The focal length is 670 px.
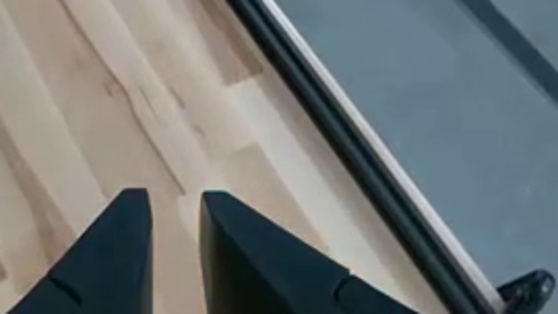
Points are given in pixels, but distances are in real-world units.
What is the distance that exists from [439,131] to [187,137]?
1242mm

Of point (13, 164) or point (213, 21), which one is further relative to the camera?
point (213, 21)

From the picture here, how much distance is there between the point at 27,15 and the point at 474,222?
126.5cm

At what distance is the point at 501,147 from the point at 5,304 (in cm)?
146.7

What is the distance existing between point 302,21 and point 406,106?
12.80 inches

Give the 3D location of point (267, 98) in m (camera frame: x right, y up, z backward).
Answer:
(-0.011, 0.050, -0.583)

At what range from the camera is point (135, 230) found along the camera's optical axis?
0.286 ft

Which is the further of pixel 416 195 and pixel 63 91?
pixel 416 195

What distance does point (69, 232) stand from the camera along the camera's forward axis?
483mm

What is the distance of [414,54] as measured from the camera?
1.794m

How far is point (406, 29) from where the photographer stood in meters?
1.823

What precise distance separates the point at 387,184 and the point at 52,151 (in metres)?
0.263

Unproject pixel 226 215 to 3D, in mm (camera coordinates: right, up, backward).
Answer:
(-8, -8, -98)

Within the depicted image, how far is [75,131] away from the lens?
1.705ft

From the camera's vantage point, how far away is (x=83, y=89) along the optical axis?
0.538m

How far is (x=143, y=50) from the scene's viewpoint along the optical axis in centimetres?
57.0

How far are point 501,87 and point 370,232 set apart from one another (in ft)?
4.486

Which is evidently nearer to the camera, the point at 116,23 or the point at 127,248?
the point at 127,248

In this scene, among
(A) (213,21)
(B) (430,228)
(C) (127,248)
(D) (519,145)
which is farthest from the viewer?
(D) (519,145)

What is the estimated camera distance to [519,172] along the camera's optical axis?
5.623 ft

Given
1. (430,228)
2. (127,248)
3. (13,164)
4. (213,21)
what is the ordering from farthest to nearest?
(213,21) > (430,228) > (13,164) > (127,248)

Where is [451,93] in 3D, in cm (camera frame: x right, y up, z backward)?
(40.6, 15.7, -176.6)

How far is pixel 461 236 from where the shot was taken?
5.232ft
